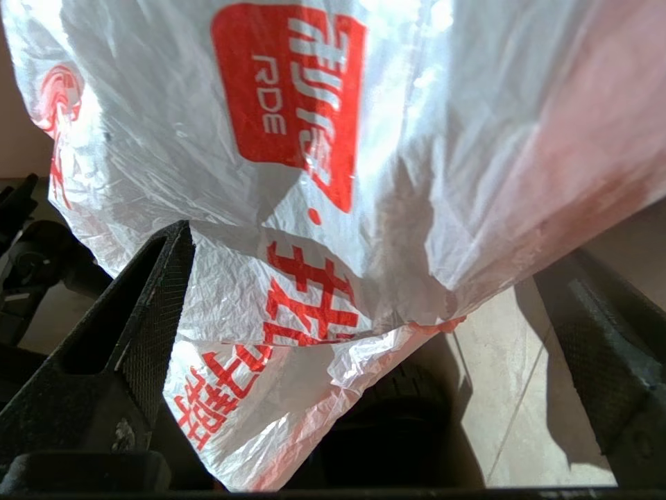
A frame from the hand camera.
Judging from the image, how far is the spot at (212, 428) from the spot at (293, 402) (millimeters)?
Approximately 41 mm.
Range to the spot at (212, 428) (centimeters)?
Approximately 20.1 cm.
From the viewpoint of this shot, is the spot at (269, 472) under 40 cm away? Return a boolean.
True
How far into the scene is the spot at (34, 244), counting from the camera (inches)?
Approximately 26.1 in.
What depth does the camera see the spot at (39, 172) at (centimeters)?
Approximately 77.6 cm.
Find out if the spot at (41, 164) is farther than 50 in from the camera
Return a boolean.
False
